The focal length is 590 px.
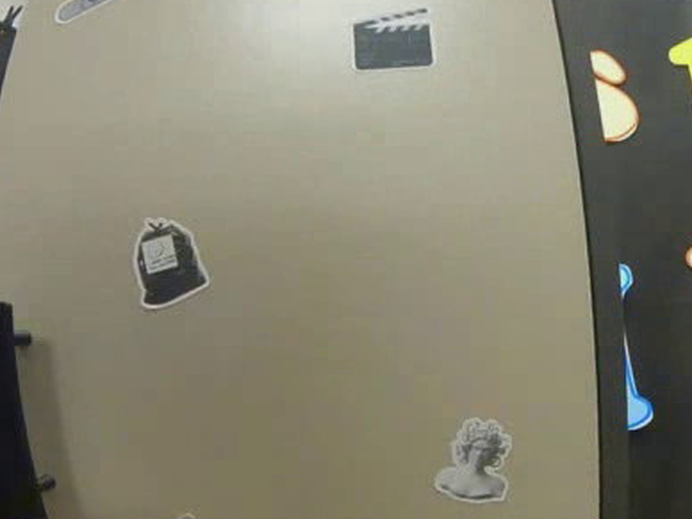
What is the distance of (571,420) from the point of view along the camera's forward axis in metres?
0.264

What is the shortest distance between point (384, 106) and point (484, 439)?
0.208 meters

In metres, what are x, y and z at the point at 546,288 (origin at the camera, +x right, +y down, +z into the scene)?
(0.101, 0.016, 0.274)

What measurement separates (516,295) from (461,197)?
6.4cm

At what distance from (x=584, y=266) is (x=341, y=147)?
14.7 centimetres

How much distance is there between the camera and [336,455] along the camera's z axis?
285 millimetres

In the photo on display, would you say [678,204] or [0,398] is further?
[678,204]

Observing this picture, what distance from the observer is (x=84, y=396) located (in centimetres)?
31.4

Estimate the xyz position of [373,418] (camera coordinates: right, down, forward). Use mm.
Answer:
(13, 93, 284)

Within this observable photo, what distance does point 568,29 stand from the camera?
286 millimetres

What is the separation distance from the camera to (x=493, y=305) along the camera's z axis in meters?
0.279

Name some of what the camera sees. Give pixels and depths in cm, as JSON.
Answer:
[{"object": "handle", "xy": [6, 418], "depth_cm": 29.3}]

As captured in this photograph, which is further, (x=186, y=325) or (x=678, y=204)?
(x=678, y=204)

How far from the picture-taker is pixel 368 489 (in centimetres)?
28.0

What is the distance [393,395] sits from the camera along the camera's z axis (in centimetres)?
28.4

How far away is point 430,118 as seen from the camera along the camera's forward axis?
0.973 ft

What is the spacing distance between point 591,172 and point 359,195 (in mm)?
123

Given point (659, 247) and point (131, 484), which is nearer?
point (131, 484)
